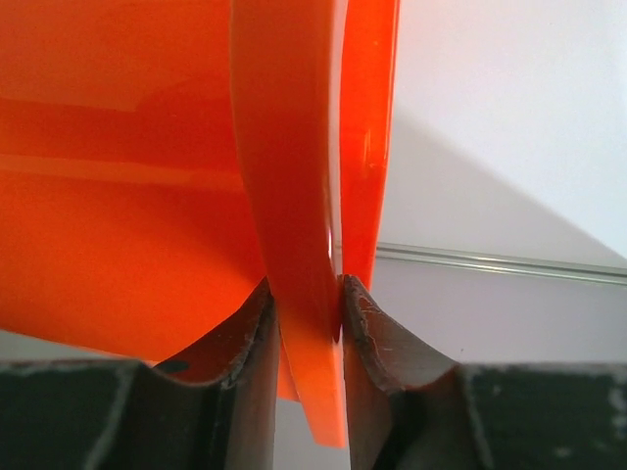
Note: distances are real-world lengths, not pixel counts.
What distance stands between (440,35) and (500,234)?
1.587ft

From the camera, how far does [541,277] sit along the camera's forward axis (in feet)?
2.91

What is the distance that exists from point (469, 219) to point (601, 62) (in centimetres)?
37.7

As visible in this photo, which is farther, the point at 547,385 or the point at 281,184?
the point at 281,184

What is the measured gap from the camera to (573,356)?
0.82m

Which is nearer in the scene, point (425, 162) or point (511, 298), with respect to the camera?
point (425, 162)

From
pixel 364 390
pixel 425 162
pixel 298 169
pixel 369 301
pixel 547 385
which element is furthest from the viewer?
pixel 425 162

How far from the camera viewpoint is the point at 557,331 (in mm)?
841

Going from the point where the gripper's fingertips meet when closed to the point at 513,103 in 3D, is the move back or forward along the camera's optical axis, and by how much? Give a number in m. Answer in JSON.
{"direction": "forward", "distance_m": 0.336}

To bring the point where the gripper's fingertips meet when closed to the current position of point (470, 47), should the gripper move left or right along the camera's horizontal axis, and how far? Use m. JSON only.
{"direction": "right", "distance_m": 0.161}

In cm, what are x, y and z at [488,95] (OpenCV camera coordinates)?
(20.2, -16.1, 48.2)

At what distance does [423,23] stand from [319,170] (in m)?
0.38

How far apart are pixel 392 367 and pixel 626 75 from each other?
49.9 centimetres

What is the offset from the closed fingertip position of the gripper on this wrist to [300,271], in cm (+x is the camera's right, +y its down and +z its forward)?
(-0.3, -0.8, -2.9)

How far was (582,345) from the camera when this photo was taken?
0.82 meters

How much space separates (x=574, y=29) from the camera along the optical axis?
38.6 cm

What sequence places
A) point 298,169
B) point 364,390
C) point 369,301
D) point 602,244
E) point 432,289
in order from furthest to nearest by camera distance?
1. point 432,289
2. point 602,244
3. point 369,301
4. point 298,169
5. point 364,390

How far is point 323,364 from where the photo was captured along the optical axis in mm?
151

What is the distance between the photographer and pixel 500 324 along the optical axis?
2.827 ft

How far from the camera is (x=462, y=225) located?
2.588 feet

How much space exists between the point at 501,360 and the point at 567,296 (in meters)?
0.20

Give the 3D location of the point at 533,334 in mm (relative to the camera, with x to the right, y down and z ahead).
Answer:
(446, 202, 845)

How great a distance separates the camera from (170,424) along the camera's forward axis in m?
0.04

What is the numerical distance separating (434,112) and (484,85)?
69mm

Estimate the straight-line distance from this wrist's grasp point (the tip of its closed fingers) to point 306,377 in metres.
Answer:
0.04

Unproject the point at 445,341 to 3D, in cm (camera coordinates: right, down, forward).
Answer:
(27.2, 21.9, 86.3)

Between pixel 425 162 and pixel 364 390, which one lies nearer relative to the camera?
pixel 364 390
